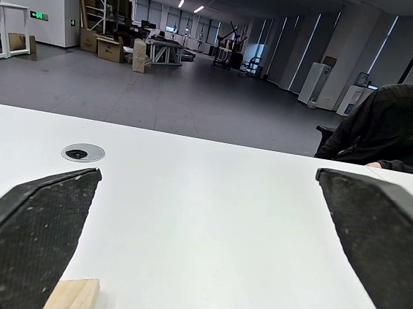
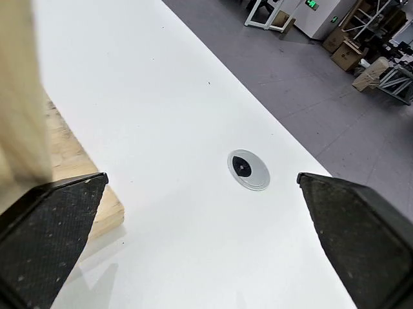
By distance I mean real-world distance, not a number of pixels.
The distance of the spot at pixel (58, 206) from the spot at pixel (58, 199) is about 3 mm.
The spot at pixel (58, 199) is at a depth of 71 mm.
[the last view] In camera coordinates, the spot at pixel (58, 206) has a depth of 72 mm.
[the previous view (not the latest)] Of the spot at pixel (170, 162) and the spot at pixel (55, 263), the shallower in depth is the spot at pixel (55, 263).
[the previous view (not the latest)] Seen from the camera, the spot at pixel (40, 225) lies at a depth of 64 mm.
